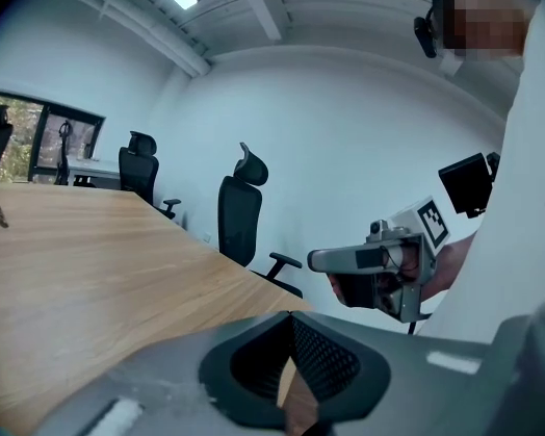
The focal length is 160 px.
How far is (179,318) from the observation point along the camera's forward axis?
0.769 ft

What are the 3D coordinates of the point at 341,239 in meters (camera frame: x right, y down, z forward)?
(0.514, 0.159, 1.091)

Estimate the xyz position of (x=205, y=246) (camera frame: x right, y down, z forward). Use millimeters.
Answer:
(-255, 104, 566)

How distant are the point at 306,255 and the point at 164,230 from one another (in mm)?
968

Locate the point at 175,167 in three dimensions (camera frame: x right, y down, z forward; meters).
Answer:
(-1.223, -0.653, 1.797)

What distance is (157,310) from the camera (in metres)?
0.228

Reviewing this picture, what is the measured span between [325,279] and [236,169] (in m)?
1.013

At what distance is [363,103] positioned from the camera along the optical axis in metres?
1.028

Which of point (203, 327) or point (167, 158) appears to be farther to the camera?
point (167, 158)

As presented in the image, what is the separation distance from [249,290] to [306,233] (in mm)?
860

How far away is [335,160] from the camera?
1120 millimetres

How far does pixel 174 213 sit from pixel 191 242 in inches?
54.05

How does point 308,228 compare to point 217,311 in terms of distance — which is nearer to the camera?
point 217,311

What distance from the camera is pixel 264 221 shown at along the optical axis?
131.9cm

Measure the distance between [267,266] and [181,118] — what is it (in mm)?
2213

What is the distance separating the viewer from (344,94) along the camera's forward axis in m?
1.084

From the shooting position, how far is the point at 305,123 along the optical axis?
3.982 feet

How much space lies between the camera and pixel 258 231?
133.7 cm

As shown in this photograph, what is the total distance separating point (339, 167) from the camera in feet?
3.633

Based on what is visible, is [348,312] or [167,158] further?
[167,158]

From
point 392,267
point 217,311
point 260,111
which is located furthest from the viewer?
point 260,111

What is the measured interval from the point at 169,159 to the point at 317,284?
228.8 cm

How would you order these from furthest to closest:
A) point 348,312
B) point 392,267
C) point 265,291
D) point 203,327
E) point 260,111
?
point 260,111 → point 348,312 → point 265,291 → point 203,327 → point 392,267
